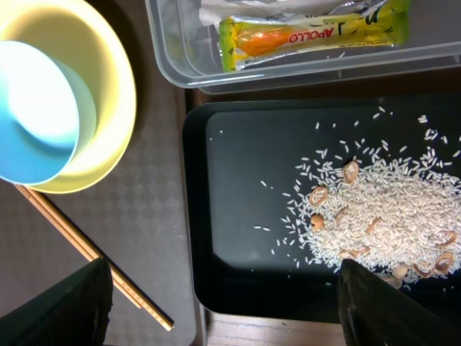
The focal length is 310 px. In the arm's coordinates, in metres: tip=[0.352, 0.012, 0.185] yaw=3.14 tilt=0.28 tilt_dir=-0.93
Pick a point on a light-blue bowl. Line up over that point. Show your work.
Light-blue bowl: at (24, 101)
Spot straight below the gripper: (259, 167)
Error right in the picture ≈ -0.229 m
Error up in the picture ≈ 0.060 m
Picture right, in the arm's axes = (cos(yaw), sin(yaw)) = (cos(3.14), sin(3.14)) = (-1.000, 0.002)
Picture up, in the arm's axes = (-sin(yaw), cos(yaw)) = (-0.002, -1.000)
Move = error right × picture right + error up × picture up = -0.229 × (-1.000, 0.002) + 0.060 × (-0.002, -1.000) = (0.229, -0.060) m
Target = tip + move = (0.352, 0.012) + (0.229, -0.060) = (0.581, -0.048) m
Length of the move = √(0.229² + (-0.060)²) = 0.237 m
Lined up to begin with (within 0.02 m)? 0.237 ≥ 0.02, so no
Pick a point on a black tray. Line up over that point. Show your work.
Black tray: at (248, 138)
Spot straight below the gripper: (259, 167)
Error right in the picture ≈ -0.010 m
Error up in the picture ≈ 0.026 m
Picture right, in the arm's axes = (cos(yaw), sin(yaw)) = (cos(3.14), sin(3.14)) = (-1.000, 0.002)
Picture up, in the arm's axes = (-sin(yaw), cos(yaw)) = (-0.002, -1.000)
Move = error right × picture right + error up × picture up = -0.010 × (-1.000, 0.002) + 0.026 × (-0.002, -1.000) = (0.010, -0.026) m
Target = tip + move = (0.352, 0.012) + (0.010, -0.026) = (0.362, -0.014) m
Length of the move = √(0.010² + (-0.026)²) = 0.028 m
Lined up to begin with (within 0.02 m)? 0.028 ≥ 0.02, so no
